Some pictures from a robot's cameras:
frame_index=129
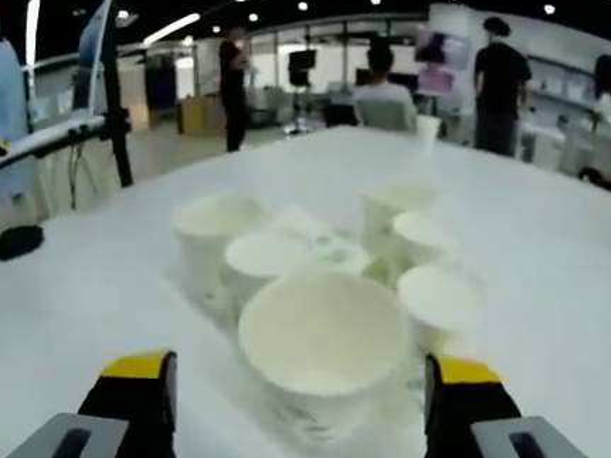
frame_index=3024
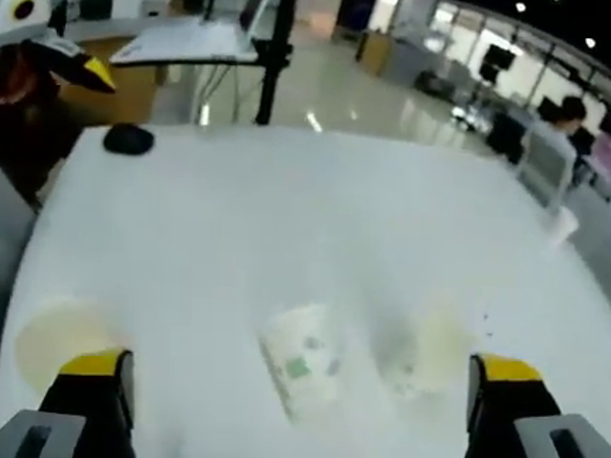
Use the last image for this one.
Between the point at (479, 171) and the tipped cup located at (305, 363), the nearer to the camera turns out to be the tipped cup located at (305, 363).
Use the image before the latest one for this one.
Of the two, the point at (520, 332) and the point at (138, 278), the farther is the point at (138, 278).
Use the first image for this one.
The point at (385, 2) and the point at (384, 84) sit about 4225 millimetres from each other.
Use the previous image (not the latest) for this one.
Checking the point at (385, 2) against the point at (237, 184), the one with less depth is the point at (237, 184).
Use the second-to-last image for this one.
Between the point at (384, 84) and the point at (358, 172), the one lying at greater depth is the point at (384, 84).
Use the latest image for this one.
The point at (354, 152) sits 642 millimetres from the camera.
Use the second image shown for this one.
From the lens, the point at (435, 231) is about 511 millimetres away.
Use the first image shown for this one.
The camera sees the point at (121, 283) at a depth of 255 millimetres.
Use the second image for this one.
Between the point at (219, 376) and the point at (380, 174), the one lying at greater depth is the point at (380, 174).
